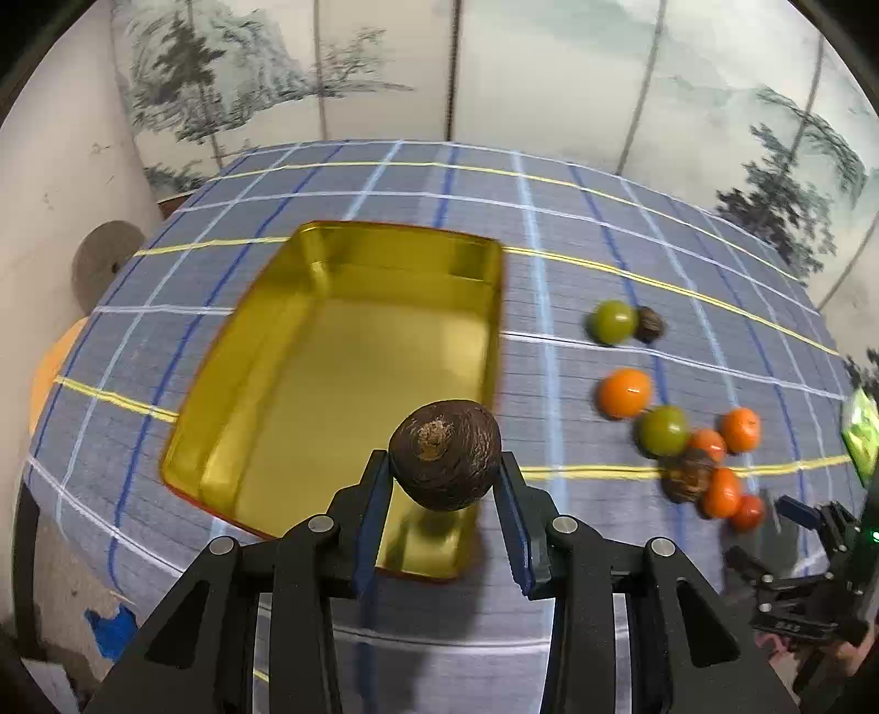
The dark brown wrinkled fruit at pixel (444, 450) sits 10.6 cm from the camera.
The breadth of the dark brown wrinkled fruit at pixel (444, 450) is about 3.7 cm.
